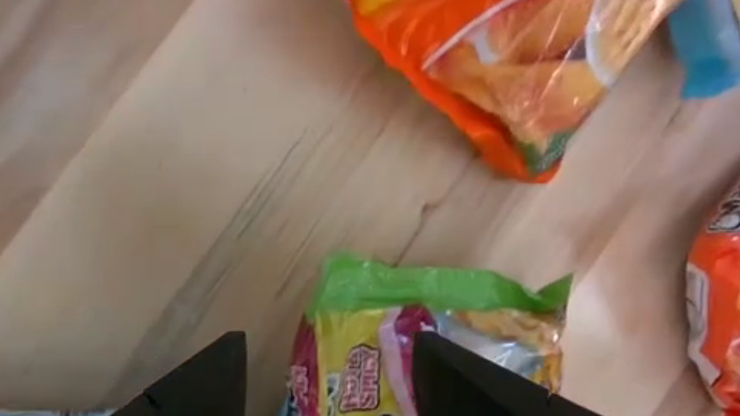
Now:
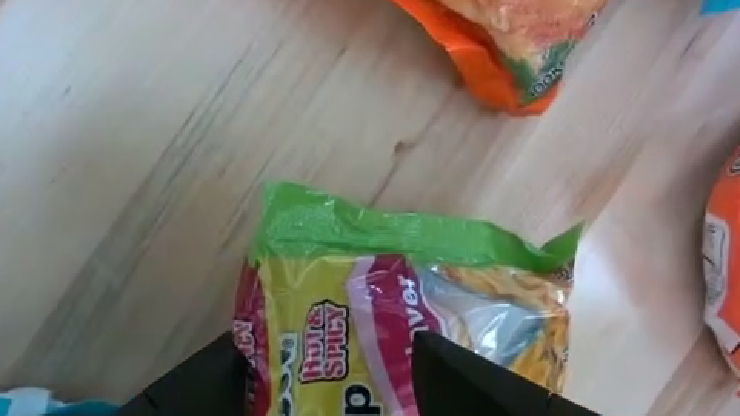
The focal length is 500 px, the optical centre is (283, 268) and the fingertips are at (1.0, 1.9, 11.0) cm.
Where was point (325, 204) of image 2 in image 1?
[363, 266]
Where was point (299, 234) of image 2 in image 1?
[343, 292]
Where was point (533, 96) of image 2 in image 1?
[539, 170]
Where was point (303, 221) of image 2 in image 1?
[347, 281]
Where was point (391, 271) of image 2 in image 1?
[414, 319]
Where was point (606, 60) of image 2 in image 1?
[600, 133]
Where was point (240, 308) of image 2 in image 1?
[297, 355]
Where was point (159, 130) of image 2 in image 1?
[230, 198]
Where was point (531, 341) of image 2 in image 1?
[531, 373]
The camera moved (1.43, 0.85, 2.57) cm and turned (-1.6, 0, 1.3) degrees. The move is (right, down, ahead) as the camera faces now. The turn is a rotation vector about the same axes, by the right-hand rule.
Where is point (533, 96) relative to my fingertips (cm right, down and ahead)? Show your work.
In image 1: (539, 170)
Lens distortion: small
With the camera's turn undone = (539, 170) rotated by (1.6, 0, -1.3) degrees = (538, 150)
Parallax in y = 150 - 96 = 54 px
Pixels from centre = 150 - 268 = -118 px
Depth = (focal length * move down - pixels from centre * move ahead) / parallax = (500 * 0.85 - (-118) * 2.57) / 54 = (425 - (-303.26)) / 54 = 728.26 / 54 = 13.5 cm
Right of the camera = (x - centre x) * depth / focal length = (533 - 283) * 13.5 / 500 = 6.8 cm
Down from the camera = (y - centre y) * depth / focal length = (96 - 268) * 13.5 / 500 = -4.6 cm
From the fingertips = (right, down, depth) - fingertips = (6.8, -4.6, 13.5) - (1.0, 1.9, 11.0) = (5.8, -6.5, 2.5) cm
Between the fingers? no
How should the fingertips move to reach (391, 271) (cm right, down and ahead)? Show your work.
In image 1: (414, 319)
Lens distortion: small
With the camera's turn undone = (414, 319) rotated by (1.6, 0, -1.3) degrees = (415, 302)
Parallax in y = 302 - 271 = 31 px
Pixels from centre = 302 - 268 = 34 px
Depth = (focal length * move down - pixels from centre * move ahead) / parallax = (500 * 0.85 - 34 * 2.57) / 31 = (425 - 87.38) / 31 = 337.62 / 31 = 10.9 cm
Right of the camera = (x - centre x) * depth / focal length = (391 - 283) * 10.9 / 500 = 2.4 cm
Down from the camera = (y - centre y) * depth / focal length = (271 - 268) * 10.9 / 500 = 0.1 cm
From the fingertips = (right, down, depth) - fingertips = (2.4, 0.1, 10.9) - (1.0, 1.9, 11.0) = (1.4, -1.8, -0.1) cm
Between the fingers? maybe
